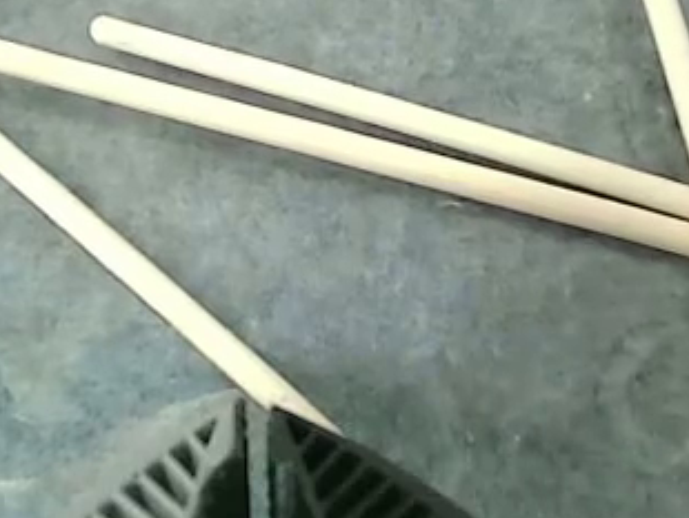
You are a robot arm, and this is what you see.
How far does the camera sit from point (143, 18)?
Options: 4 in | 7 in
7 in
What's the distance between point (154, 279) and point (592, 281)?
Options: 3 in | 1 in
3 in
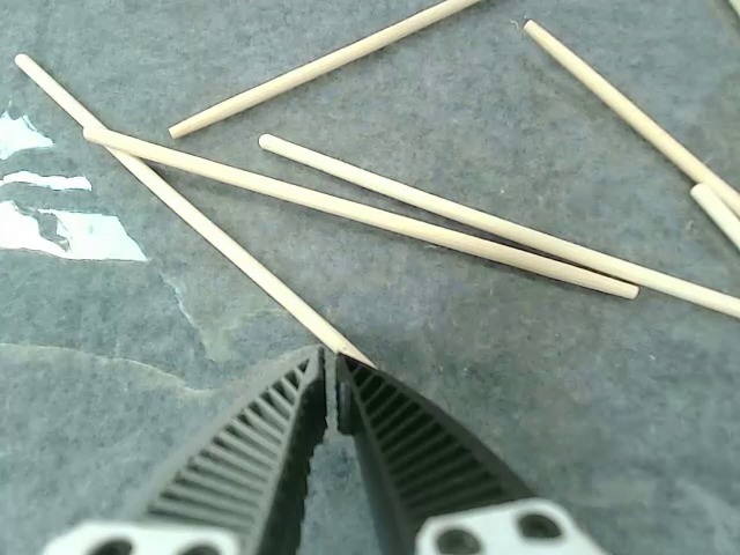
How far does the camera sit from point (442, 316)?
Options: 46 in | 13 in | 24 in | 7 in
7 in
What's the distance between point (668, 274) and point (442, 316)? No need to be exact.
3 in
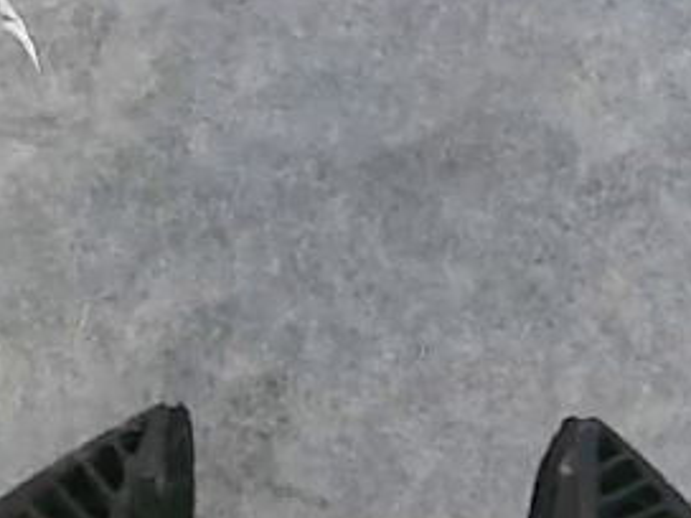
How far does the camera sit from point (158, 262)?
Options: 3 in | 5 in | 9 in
9 in
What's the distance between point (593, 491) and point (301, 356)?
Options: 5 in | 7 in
5 in
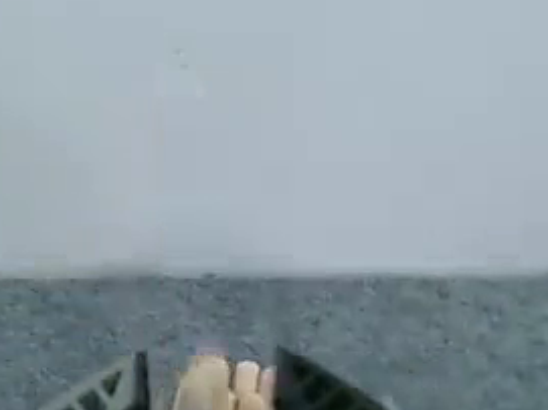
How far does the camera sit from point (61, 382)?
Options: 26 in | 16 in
16 in
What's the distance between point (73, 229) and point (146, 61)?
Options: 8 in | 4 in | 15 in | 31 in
4 in
